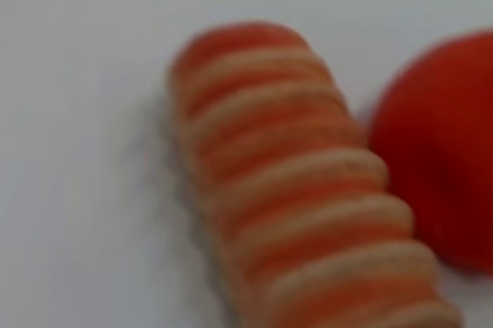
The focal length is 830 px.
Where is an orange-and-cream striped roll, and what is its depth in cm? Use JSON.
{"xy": [328, 275], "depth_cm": 23.6}
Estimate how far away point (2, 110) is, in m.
0.302
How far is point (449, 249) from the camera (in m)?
0.281
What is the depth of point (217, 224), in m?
0.262
